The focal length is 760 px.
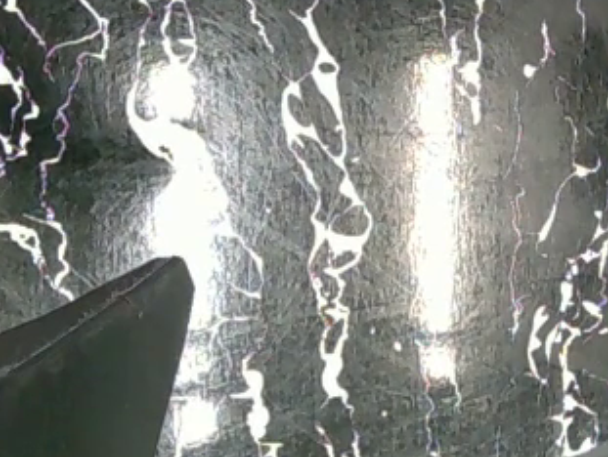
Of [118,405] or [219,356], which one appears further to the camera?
[219,356]

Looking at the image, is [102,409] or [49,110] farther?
[49,110]

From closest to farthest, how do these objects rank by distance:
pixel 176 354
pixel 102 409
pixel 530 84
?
pixel 102 409
pixel 176 354
pixel 530 84

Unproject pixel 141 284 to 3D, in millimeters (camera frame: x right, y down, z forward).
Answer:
(-26, 9, 129)

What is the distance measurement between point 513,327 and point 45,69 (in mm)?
225

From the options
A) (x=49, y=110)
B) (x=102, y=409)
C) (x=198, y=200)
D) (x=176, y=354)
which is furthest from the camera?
(x=198, y=200)

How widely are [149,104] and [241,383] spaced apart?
11.1 centimetres

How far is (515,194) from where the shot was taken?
0.333 meters

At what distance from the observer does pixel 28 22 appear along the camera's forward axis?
24.8cm

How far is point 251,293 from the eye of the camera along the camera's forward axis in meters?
0.295

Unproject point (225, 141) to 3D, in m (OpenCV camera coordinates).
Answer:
(-0.027, -0.032, 0.279)

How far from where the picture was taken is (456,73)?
31.0cm

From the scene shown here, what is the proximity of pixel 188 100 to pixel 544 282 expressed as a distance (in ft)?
0.610

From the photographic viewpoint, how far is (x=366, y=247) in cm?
31.0

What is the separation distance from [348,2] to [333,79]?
2.9 centimetres

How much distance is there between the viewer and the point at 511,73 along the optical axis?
32.0cm

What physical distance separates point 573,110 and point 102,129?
0.205 m

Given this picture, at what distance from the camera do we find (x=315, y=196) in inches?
11.70

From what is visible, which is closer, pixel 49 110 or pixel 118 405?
pixel 118 405

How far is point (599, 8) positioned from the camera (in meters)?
0.331

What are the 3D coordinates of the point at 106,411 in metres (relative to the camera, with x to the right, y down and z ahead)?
(-0.028, 0.026, 0.116)

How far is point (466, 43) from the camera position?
0.308 meters

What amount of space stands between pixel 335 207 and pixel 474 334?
9.4cm
